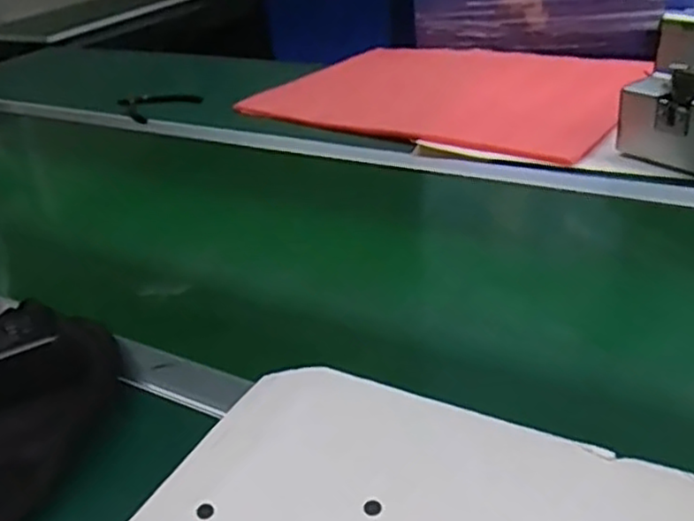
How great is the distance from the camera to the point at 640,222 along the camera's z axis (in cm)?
131.7

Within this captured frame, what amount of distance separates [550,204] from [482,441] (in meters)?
1.02

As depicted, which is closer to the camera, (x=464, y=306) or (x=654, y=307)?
(x=654, y=307)

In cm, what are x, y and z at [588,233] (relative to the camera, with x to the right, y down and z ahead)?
(47.0, -5.1, 137.6)

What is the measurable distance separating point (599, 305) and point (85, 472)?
1.16 m

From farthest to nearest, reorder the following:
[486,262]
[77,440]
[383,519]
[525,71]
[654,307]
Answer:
[486,262]
[654,307]
[525,71]
[77,440]
[383,519]

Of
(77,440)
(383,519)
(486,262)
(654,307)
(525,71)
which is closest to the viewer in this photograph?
(383,519)

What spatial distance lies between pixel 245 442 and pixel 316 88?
82.3cm

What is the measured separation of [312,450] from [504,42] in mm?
983

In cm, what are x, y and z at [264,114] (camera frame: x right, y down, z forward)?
(-13.0, -22.9, 110.6)

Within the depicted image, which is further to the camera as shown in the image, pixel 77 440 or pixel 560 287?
pixel 560 287

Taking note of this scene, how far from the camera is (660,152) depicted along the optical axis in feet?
2.57

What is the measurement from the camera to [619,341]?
138.0cm

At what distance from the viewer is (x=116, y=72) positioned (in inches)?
57.41

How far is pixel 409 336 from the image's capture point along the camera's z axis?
5.219 ft

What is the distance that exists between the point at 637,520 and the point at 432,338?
47.11 inches

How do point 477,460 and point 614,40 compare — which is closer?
point 477,460

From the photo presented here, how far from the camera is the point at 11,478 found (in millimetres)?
432

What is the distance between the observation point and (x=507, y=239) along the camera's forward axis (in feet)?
4.74

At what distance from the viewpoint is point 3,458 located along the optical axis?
1.450ft

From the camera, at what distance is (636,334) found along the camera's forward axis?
135.6cm

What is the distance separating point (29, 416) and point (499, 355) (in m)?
1.18

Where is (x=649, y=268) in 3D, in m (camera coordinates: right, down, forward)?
(0.566, 0.016, 1.322)
